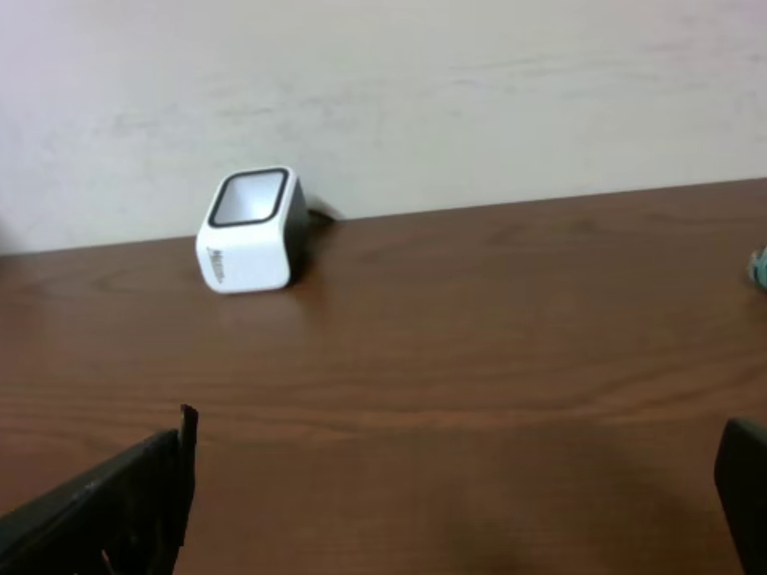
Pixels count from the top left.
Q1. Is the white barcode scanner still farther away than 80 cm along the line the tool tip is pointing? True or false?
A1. false

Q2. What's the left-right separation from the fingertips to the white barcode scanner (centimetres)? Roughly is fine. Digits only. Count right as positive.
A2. -18

